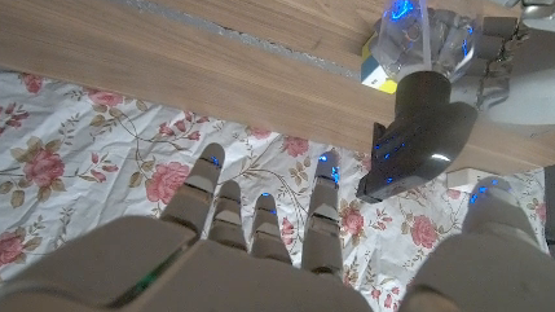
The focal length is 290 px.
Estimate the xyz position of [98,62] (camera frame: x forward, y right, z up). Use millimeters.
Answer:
(500, -265, 126)

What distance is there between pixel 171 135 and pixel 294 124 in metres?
0.240

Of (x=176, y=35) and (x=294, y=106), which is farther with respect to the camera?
(x=294, y=106)

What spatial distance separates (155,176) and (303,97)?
30.5 centimetres

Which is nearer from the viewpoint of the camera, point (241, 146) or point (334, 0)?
point (334, 0)

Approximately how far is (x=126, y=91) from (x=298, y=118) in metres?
0.308

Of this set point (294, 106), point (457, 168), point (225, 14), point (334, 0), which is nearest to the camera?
point (334, 0)

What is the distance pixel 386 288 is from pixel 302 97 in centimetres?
41.6

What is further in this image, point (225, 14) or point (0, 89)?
point (0, 89)

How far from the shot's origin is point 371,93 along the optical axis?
0.470m

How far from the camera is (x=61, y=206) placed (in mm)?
529

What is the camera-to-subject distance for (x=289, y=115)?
0.579 m

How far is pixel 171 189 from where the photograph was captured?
1.878 feet

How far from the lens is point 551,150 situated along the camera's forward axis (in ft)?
1.872

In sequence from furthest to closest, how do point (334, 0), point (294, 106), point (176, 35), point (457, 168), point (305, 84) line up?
point (457, 168) > point (294, 106) > point (305, 84) > point (176, 35) > point (334, 0)

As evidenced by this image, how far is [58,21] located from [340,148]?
51.9 cm

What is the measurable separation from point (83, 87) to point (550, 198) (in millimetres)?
2149

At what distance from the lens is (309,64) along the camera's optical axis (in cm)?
42.6

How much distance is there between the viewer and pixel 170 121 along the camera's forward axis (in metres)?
0.608

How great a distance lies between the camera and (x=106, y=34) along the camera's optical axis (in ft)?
1.425

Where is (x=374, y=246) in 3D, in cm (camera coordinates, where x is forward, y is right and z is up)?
(61.6, 22.1, -19.0)

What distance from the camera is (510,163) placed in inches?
26.23

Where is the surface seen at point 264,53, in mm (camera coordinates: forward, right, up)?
(420, -14, 127)
